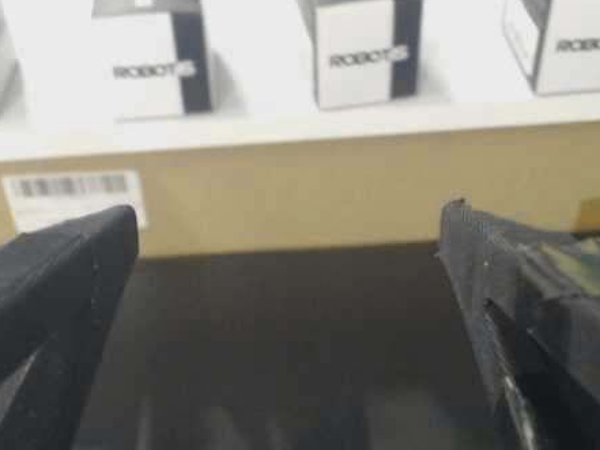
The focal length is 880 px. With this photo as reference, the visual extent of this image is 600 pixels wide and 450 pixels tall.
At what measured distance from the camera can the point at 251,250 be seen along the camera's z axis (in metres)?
0.486

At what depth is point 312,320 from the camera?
1.479ft

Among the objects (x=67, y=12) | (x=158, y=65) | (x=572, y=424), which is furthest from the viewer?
(x=67, y=12)

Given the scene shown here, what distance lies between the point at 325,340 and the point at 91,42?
0.192 m

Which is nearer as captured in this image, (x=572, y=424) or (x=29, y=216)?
(x=572, y=424)

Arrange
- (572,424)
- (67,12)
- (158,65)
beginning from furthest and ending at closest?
(67,12) > (158,65) > (572,424)

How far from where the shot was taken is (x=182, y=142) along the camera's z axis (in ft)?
1.330

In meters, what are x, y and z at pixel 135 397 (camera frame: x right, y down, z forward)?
(-0.078, 0.082, 0.418)

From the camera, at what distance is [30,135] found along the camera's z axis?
398 mm

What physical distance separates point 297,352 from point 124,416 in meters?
0.088

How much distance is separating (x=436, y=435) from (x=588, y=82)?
0.571ft

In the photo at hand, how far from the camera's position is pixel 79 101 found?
41.2 cm

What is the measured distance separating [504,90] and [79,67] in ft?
0.672

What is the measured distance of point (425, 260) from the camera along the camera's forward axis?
1.570 feet

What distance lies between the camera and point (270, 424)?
0.406 m

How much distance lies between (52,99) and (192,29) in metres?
0.087

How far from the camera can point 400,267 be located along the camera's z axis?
0.476 meters

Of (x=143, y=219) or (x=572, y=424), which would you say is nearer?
(x=572, y=424)

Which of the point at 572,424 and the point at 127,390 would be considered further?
the point at 127,390

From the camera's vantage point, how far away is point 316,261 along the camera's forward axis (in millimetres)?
480

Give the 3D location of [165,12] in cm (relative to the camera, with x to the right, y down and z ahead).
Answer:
(-5.6, -8.8, 36.4)

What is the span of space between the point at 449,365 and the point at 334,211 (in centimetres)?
10.0

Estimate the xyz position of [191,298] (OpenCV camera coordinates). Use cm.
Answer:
(-5.7, 3.8, 46.2)
